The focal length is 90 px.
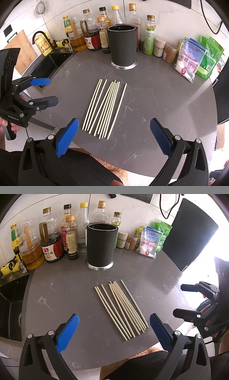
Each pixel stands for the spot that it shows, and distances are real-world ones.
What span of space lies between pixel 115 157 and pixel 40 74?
2.783 feet

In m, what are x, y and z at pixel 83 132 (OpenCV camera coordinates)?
(-0.089, 0.110, 0.232)

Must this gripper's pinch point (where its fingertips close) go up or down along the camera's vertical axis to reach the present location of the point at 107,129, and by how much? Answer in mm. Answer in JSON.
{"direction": "down", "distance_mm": 57}

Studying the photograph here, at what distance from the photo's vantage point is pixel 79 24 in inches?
13.76

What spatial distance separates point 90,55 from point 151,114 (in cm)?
41.0

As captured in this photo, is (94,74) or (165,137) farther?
(94,74)

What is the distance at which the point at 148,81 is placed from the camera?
297mm

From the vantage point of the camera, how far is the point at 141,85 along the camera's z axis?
29.2cm

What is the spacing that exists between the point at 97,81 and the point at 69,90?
120mm

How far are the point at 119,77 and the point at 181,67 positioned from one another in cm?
27.8

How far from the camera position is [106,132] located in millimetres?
225

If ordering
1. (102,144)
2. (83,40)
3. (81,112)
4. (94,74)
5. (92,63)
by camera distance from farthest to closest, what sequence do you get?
1. (83,40)
2. (92,63)
3. (94,74)
4. (81,112)
5. (102,144)

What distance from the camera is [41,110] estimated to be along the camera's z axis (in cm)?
28.8

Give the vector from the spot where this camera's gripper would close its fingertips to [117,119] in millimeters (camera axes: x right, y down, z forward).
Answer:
(11, 34, 113)

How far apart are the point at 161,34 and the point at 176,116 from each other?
0.37 metres

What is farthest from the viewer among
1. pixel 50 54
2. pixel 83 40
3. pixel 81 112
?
pixel 50 54

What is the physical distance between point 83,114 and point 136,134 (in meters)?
0.17

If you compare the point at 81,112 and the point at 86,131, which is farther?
the point at 81,112

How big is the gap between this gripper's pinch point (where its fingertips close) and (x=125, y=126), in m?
0.12

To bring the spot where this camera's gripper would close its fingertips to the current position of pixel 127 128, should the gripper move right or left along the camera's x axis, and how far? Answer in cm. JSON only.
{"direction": "right", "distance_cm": 3.7}

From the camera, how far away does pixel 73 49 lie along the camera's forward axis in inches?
19.75

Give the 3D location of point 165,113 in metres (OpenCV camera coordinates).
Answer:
(0.158, 0.056, 0.230)

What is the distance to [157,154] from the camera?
17.4 centimetres

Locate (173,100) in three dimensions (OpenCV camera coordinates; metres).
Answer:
(0.201, 0.020, 0.246)

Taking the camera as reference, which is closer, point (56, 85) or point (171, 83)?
point (171, 83)

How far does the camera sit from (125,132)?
8.70 inches

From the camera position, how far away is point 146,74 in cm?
31.5
